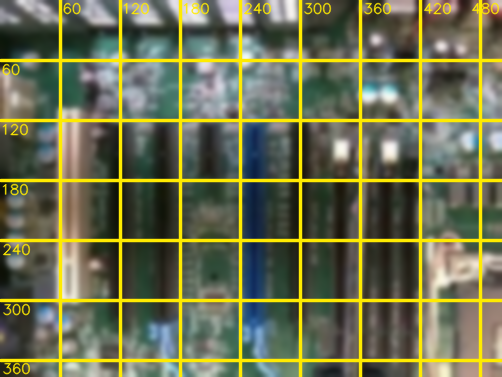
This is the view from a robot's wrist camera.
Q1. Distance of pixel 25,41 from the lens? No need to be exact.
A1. About 27 cm from the camera.

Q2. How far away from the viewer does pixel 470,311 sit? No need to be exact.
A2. 24 cm.

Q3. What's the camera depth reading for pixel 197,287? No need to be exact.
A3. Around 26 cm.

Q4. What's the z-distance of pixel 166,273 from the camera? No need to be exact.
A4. Looks like 25 cm.

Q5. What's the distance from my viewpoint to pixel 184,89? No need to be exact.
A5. It's about 26 cm away.

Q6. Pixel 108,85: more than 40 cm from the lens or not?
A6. No.

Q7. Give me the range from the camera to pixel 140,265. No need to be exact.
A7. Estimated at 26 cm.

